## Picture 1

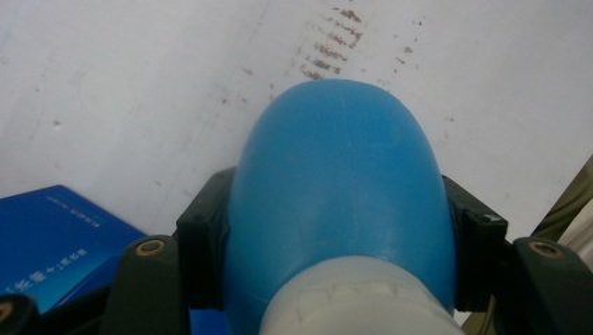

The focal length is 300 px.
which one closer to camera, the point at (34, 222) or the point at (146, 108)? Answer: point at (34, 222)
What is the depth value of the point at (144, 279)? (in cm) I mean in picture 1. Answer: 6.0
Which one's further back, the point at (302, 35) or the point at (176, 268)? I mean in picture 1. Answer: point at (302, 35)
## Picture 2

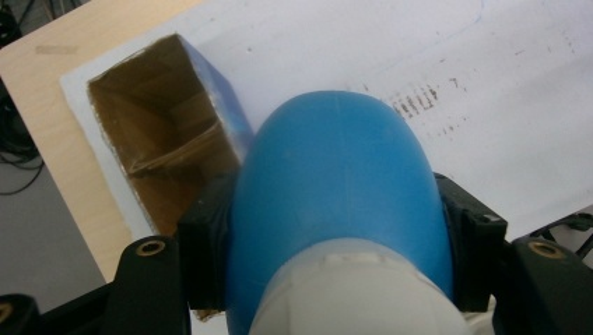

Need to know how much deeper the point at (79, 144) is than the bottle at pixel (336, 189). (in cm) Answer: 39.6
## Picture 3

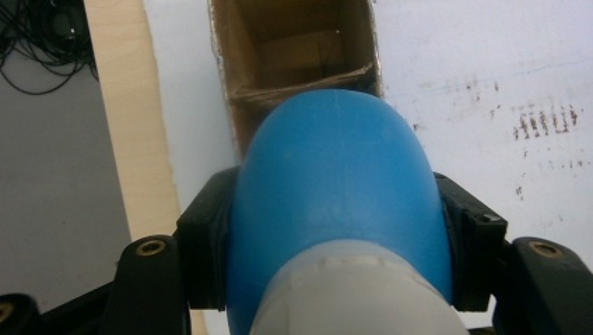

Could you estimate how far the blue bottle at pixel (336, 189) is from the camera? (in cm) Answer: 7.3
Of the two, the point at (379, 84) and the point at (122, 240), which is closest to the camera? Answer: point at (379, 84)
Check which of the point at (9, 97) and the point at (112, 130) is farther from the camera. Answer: point at (9, 97)
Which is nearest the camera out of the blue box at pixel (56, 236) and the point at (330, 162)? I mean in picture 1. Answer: point at (330, 162)
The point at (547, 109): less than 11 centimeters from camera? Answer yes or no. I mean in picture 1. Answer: No.
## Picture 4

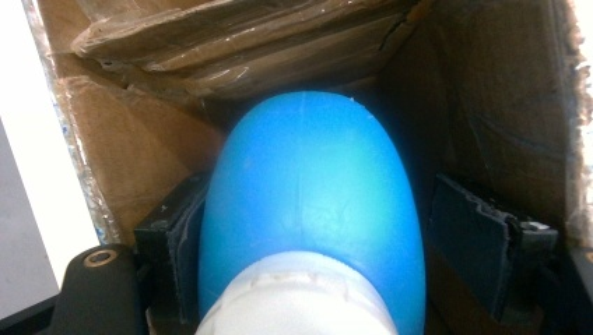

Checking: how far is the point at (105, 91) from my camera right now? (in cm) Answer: 7.6
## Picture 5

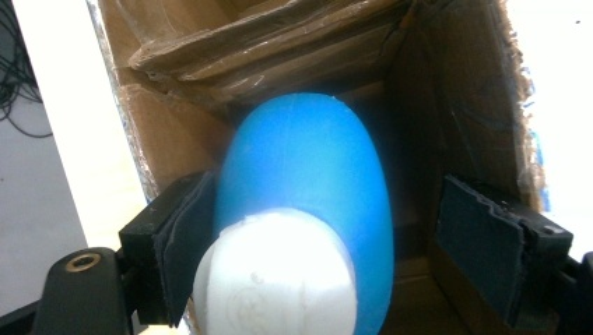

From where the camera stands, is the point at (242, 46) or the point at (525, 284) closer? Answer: point at (525, 284)
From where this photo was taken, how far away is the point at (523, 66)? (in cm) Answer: 7.0
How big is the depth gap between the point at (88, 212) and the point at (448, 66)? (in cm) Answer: 20.4
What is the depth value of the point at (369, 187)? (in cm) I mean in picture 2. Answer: 7.1
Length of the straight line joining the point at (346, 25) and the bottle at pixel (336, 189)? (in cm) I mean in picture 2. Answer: 41.6
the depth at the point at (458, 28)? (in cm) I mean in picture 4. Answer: 8.7
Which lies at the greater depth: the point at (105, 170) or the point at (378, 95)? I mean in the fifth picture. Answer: point at (105, 170)
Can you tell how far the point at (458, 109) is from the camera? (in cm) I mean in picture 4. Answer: 9.7
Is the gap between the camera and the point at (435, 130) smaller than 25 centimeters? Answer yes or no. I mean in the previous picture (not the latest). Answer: Yes.
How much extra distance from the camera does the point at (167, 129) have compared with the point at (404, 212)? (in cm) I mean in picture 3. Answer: 31.3
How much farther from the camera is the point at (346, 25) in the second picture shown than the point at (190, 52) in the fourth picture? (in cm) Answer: 33.5
